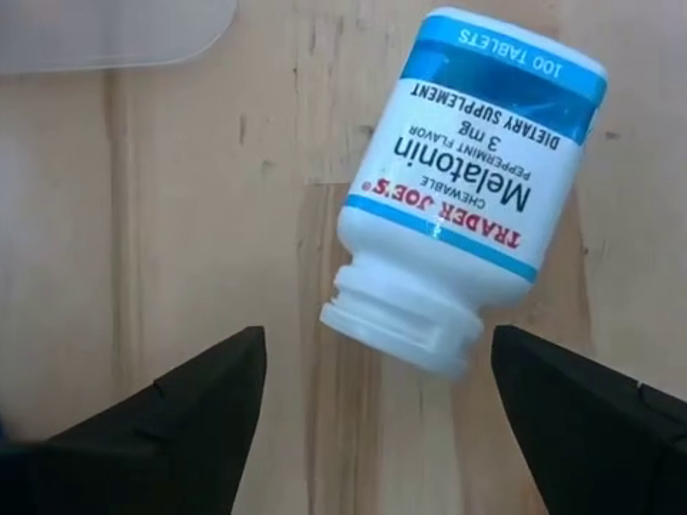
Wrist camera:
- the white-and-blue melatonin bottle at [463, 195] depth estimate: 0.103 m.
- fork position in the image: Fork not visible.
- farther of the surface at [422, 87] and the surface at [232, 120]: The surface at [232, 120].
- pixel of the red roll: No red roll visible.
